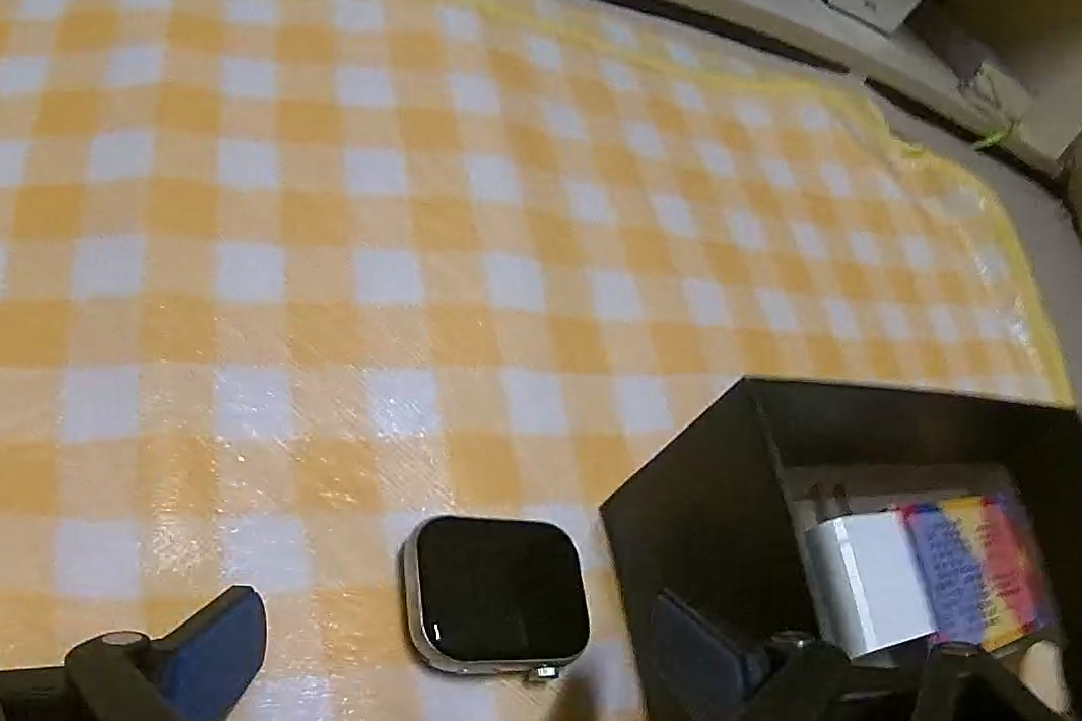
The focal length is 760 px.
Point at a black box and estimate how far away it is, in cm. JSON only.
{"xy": [704, 494], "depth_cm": 15.9}
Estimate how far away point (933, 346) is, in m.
0.302
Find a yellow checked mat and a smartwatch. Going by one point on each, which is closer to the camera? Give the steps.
Yellow checked mat: at (157, 211), depth ≈ 19.4 cm
Smartwatch: at (494, 591), depth ≈ 17.2 cm
Comparison: 17.2 < 19.4
Closer to the camera: smartwatch
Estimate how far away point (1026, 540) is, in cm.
24.6
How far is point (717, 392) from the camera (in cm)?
24.0
